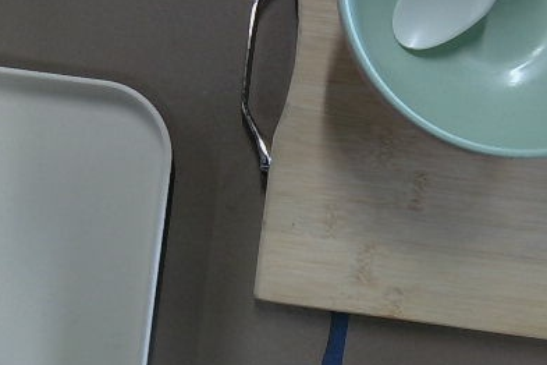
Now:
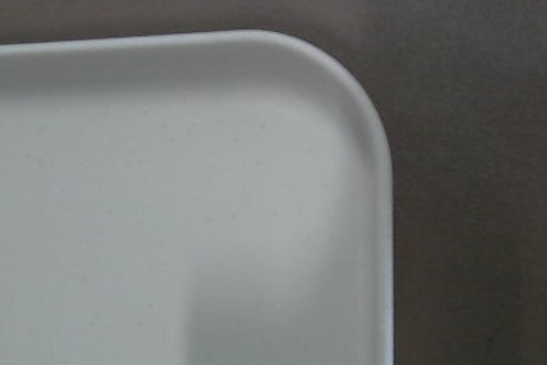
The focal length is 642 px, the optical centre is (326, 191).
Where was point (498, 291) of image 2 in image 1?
[169, 200]
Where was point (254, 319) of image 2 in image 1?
[45, 215]
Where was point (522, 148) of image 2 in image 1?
[181, 130]
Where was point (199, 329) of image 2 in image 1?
[15, 220]
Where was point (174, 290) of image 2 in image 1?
[1, 200]
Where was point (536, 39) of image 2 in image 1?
[189, 77]
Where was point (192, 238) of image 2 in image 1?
[11, 173]
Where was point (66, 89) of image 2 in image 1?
out of view
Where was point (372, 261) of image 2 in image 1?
[107, 185]
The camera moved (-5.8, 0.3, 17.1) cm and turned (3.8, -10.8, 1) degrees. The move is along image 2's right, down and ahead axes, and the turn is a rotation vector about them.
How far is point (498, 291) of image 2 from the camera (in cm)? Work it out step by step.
Match in image 1: (169, 200)
Lens distortion: small
Without the rotation = (169, 200) rotated by (-3.8, 10.8, -1) degrees = (293, 244)
Parallax in x = 293 - 498 = -205 px
Pixels from centre = 293 - 326 = -33 px
Depth = (focal length · move right - pixels from centre · move ahead) / parallax = (642 · (-5.8) - (-33) · 17.1) / (-205) = (-3723.6 - (-564.3)) / (-205) = -3159.3 / (-205) = 15.4 cm
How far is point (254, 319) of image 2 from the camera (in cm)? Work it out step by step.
Match in image 1: (45, 215)
Lens distortion: small
Without the rotation = (45, 215) rotated by (-3.8, 10.8, -1) degrees = (180, 259)
Parallax in x = 180 - 254 = -74 px
Pixels from centre = 180 - 326 = -146 px
Depth = (focal length · move right - pixels from centre · move ahead) / parallax = (642 · (-5.8) - (-146) · 17.1) / (-74) = (-3723.6 - (-2496.6)) / (-74) = -1227 / (-74) = 16.6 cm
